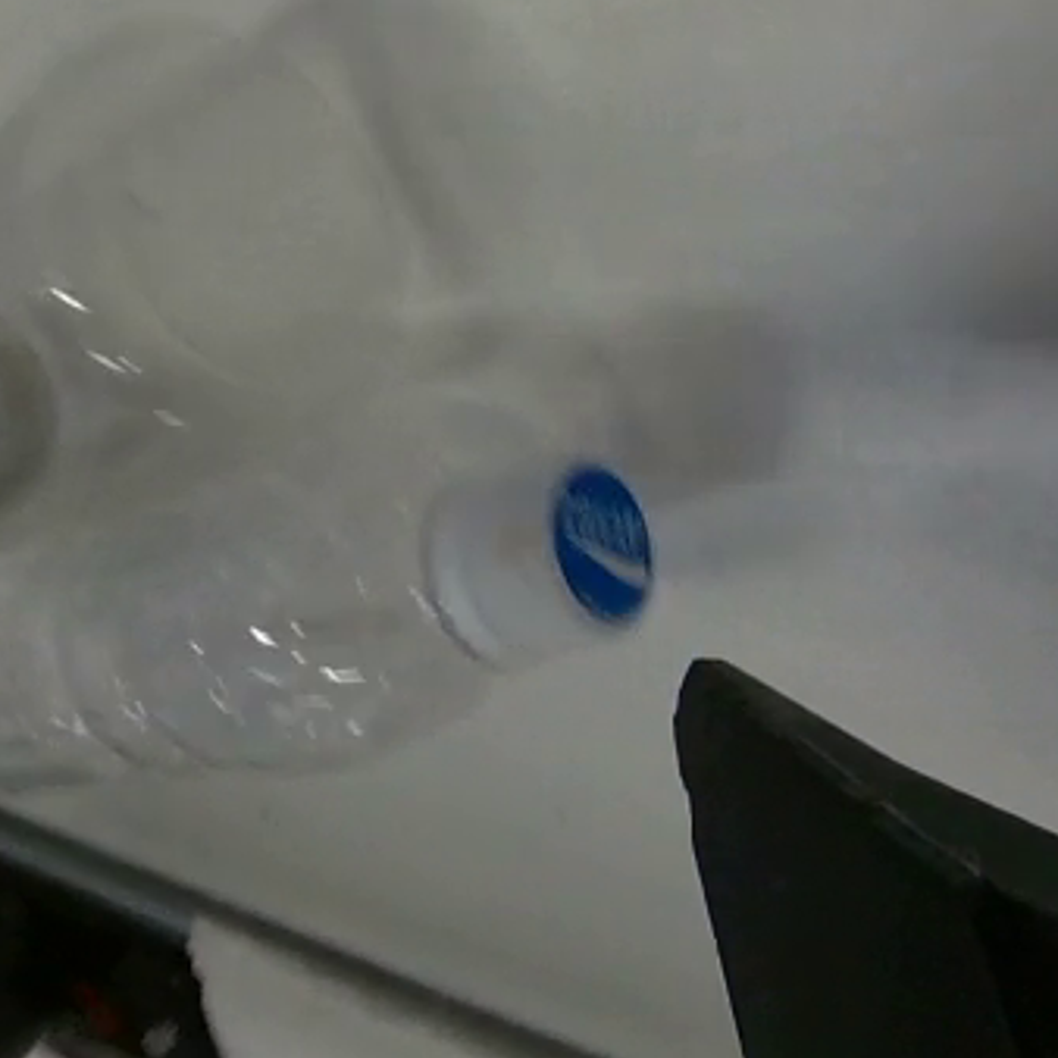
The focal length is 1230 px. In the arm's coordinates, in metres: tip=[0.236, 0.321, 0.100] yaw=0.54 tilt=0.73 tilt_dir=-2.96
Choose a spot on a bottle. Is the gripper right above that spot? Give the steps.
Bottle: pixel (295, 615)
Where the gripper would land: (552, 502)
Gap right in the image ≈ -0.080 m
Gap up in the image ≈ -0.083 m
Image right, in the arm's axes = (cos(yaw), sin(yaw)) = (cos(0.54), sin(0.54)) = (0.858, 0.514)
Image up, in the arm's axes = (-sin(yaw), cos(yaw)) = (-0.514, 0.858)
Move = gap right · image right + gap up · image up = -0.080 · (0.858, 0.514) + (-0.083) · (-0.514, 0.858) = (-0.026, -0.112) m
New position = tip + move = (0.236, 0.321) + (-0.026, -0.112) = (0.210, 0.209) m
Length of the move = √((-0.026)² + (-0.112)²) = 0.115 m
Lined up (within 0.02 m)? 0.115 ≥ 0.02, so no
